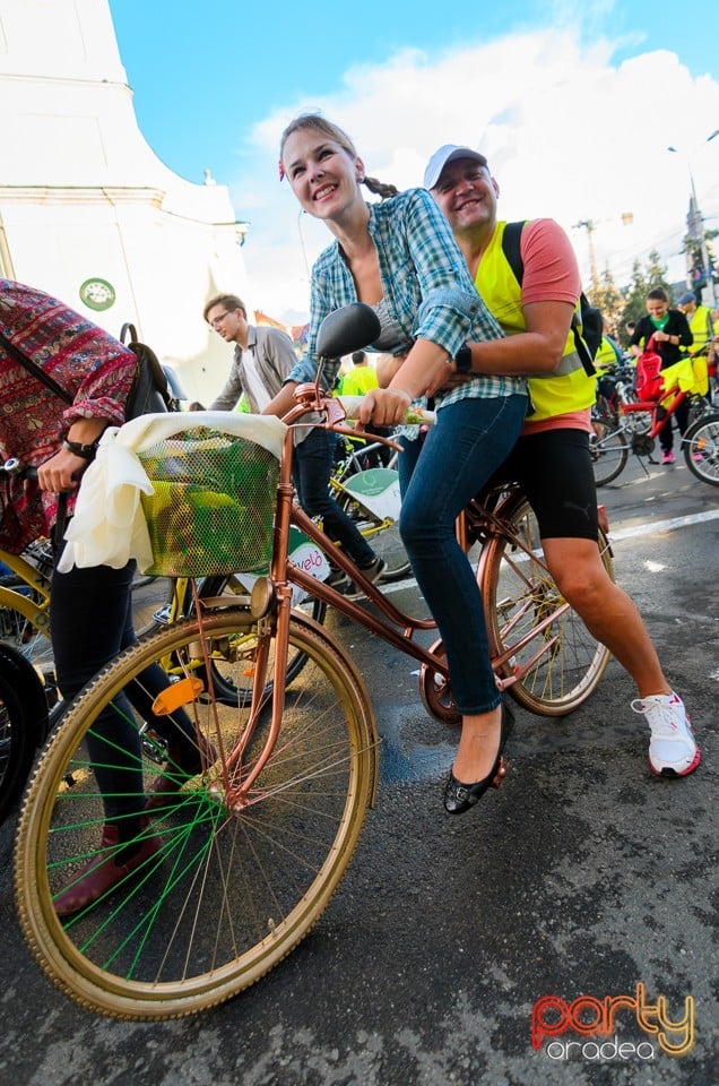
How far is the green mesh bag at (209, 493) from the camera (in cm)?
131.6
